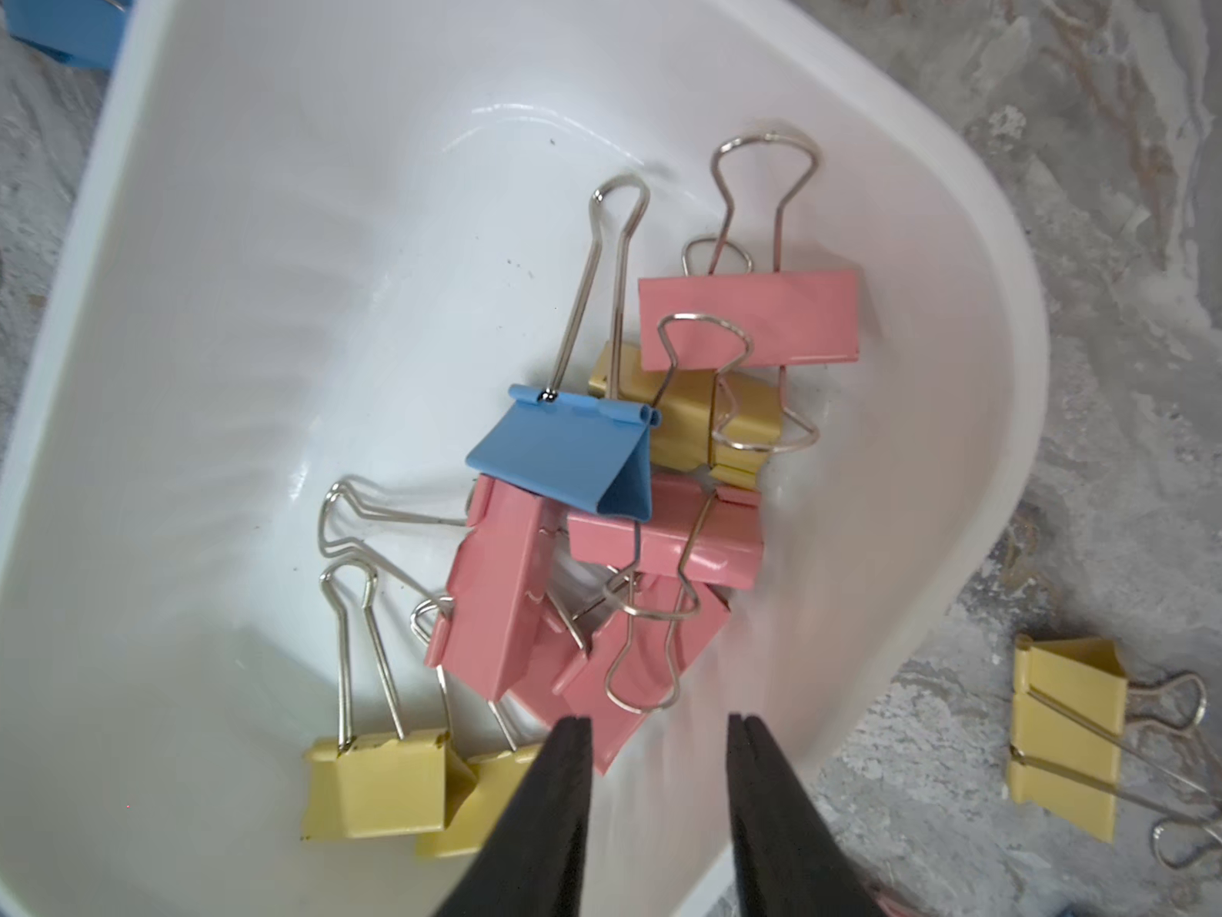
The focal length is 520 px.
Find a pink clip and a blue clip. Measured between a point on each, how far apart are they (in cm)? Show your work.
Pink clip: at (480, 645), depth ~ 14.1 cm
Blue clip: at (567, 446), depth ~ 12.9 cm
Gap across the image ~ 5.7 cm
Depth gap = 14.1 - 12.9 = 1.2 cm
Distance = sqrt(gap across the image**2 + depth gap**2) = sqrt(5.7**2 + 1.2**2) = 5.8 cm
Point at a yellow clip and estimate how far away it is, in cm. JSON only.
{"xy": [378, 777], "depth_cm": 16.0}
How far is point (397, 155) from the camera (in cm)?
13.0
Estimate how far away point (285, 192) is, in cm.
10.8
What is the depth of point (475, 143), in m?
0.138
